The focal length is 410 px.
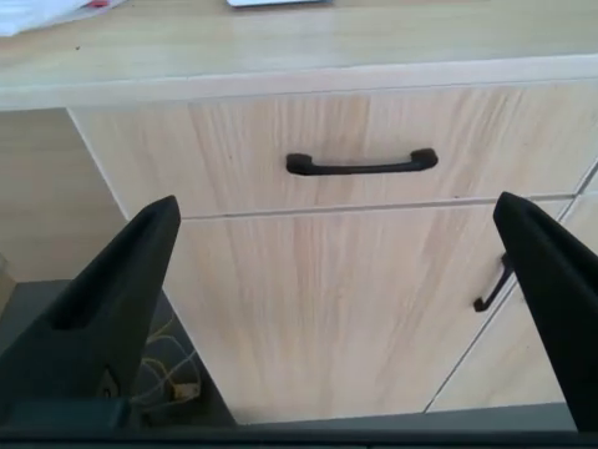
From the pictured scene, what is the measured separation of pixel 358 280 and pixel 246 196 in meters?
0.21

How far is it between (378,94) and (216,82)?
12.5 cm

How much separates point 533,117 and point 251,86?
25.4 centimetres

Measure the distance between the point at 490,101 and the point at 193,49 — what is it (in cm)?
24.9

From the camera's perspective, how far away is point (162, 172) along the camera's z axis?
0.37 metres

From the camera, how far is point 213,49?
1.068 ft

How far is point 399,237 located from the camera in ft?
1.58

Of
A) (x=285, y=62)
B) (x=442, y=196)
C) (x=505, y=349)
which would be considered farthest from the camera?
(x=505, y=349)

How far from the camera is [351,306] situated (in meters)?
0.59

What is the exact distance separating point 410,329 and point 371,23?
1.578 ft

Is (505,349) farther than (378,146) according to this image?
Yes

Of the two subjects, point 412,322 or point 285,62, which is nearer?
point 285,62

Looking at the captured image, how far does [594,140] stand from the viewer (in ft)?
1.30

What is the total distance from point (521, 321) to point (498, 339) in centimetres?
7.1

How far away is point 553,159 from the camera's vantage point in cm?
41.1

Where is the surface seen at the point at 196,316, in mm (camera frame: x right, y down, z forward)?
(-143, 128, 569)

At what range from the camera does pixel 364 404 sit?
0.94 metres

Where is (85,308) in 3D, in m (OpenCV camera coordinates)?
(-0.043, 0.017, 0.083)

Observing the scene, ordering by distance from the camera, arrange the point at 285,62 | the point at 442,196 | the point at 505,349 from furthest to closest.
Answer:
1. the point at 505,349
2. the point at 442,196
3. the point at 285,62

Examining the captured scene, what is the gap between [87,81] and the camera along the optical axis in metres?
0.30

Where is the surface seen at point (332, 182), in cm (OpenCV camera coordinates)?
(3.3, -4.1, 40.2)

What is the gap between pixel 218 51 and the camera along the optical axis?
1.061 ft

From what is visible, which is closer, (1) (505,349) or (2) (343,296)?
(2) (343,296)
